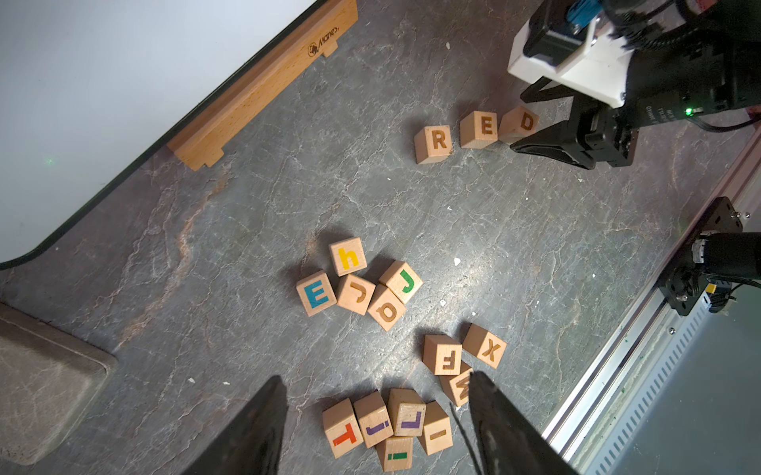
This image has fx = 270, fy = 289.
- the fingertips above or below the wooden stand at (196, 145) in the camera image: Below.
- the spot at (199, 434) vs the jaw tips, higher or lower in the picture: Lower.
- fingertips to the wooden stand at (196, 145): 13.3 centimeters to the left / 5.5 centimeters up / 14.1 centimeters forward.
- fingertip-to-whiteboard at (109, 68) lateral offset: 15.3 centimeters to the left.
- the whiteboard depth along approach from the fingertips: 11.4 centimeters.
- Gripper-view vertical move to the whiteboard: Up.
